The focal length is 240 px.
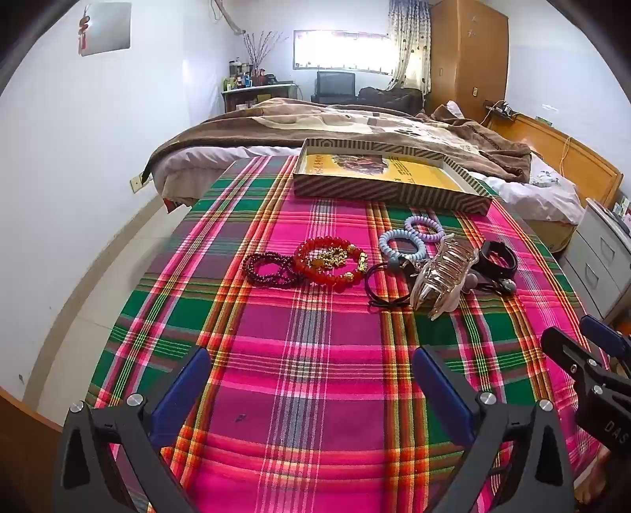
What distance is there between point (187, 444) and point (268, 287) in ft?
0.48

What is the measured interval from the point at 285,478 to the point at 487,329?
7.84 inches

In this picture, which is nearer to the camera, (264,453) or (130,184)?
(264,453)

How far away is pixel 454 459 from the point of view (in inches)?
4.02

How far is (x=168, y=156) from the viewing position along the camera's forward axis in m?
0.63

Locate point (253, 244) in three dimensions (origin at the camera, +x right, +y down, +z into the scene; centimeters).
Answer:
(-6.4, -3.4, 25.5)

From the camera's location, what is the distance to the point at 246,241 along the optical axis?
0.26 meters

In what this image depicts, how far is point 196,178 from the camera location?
65.9 cm

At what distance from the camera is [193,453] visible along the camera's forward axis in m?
0.11

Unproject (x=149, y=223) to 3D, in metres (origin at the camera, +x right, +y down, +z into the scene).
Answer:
(-1.030, -0.334, 1.255)

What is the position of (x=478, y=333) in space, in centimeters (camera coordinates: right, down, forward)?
(14.5, 5.0, 17.2)

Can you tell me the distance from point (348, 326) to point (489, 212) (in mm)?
357

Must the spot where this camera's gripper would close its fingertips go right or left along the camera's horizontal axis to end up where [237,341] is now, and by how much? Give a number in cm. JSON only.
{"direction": "left", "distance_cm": 5.6}

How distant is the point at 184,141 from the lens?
2.045 ft

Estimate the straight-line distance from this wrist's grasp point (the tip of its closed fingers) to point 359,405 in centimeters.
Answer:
5.7

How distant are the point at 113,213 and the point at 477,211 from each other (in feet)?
5.13

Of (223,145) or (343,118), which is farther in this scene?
(343,118)

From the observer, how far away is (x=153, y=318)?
0.18m

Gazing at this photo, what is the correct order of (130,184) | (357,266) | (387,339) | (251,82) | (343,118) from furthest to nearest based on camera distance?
(251,82)
(130,184)
(343,118)
(357,266)
(387,339)

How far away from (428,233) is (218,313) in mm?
255

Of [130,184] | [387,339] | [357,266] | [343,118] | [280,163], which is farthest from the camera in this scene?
[130,184]

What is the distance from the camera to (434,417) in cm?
12.7

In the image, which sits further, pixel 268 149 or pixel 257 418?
pixel 268 149

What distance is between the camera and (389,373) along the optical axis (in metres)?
0.15

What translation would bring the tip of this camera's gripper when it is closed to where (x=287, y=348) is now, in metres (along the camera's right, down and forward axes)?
(-0.018, 0.017, 0.038)

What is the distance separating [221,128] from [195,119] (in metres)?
1.36

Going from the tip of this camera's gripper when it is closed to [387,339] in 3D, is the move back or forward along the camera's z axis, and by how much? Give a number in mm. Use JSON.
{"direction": "forward", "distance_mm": 43}
